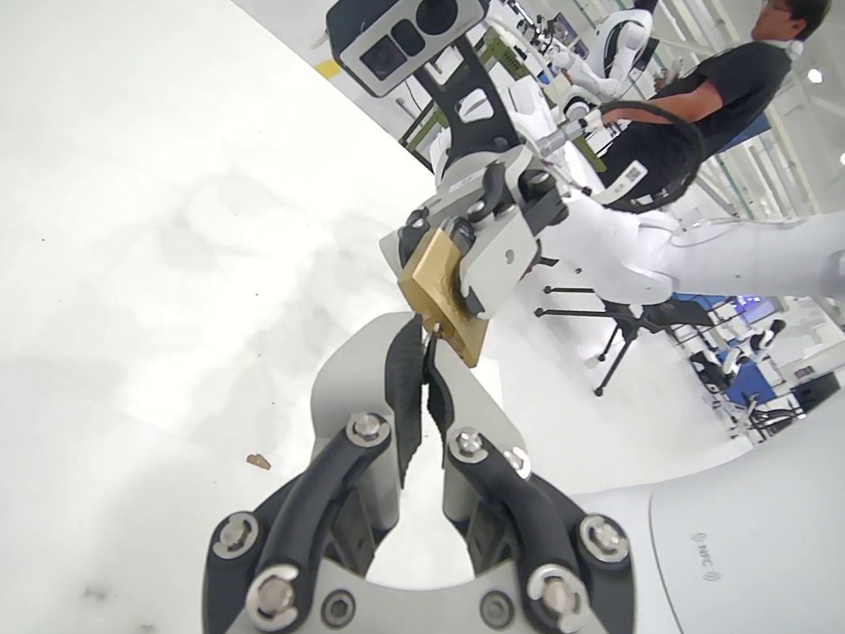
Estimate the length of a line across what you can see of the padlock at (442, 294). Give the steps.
Physical span ≈ 4.6 cm
Opposite edges: (418, 248), (477, 360)
Span in pixels = √((477 − 418)² + (360 − 248)²) = 127 px
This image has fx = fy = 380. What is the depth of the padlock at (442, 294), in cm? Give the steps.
Distance from the camera = focal length × physical span ÷ span in pixels = 380 × 4.6 ÷ 127 = 13.8 cm
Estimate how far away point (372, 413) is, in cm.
9.0
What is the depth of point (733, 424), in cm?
452.8
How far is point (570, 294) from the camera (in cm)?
301.6
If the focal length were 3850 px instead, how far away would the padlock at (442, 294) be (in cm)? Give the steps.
Distance from the camera = focal length × physical span ÷ span in pixels = 3850 × 4.6 ÷ 127 = 139.4 cm
